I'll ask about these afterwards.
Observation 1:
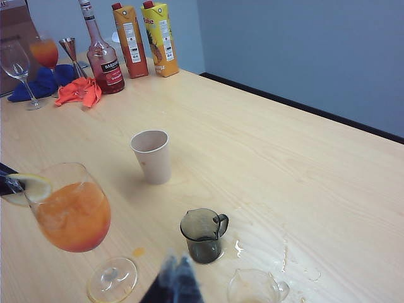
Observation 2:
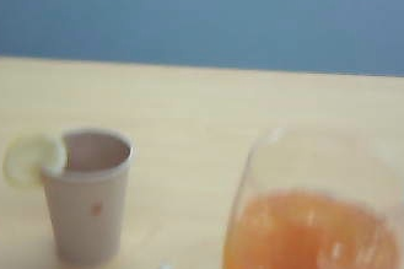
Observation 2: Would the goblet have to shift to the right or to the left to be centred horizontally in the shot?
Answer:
left
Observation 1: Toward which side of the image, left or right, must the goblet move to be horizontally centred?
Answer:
right
